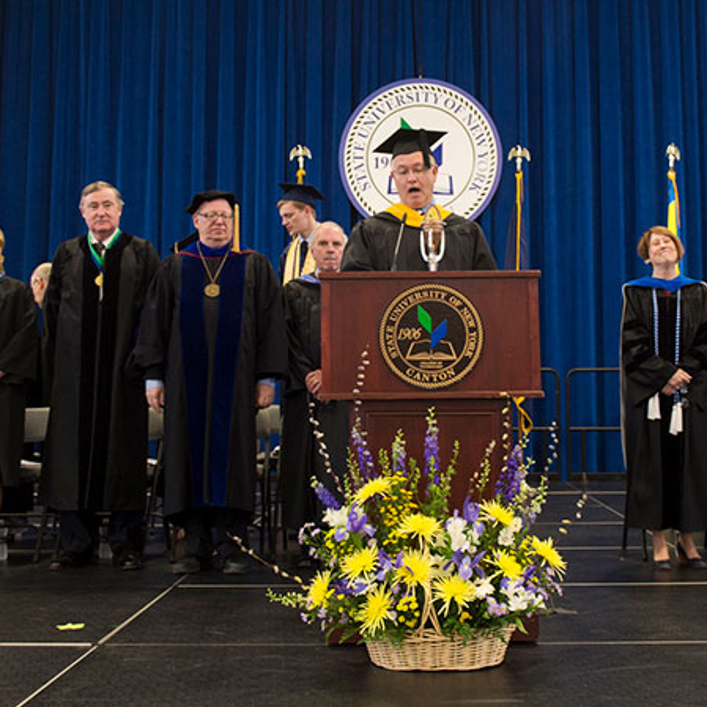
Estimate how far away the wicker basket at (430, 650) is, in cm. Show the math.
Edges: (366, 651), (508, 647)
Real size ≈ 33.7 cm
Size in pixels = sqrt((508 - 366)^2 + (651 - 647)^2) = 142 px
Focal length ≈ 1090 px
Distance = focal length * real size / size in pixels = 1090 * 33.7 / 142 = 258.7 cm
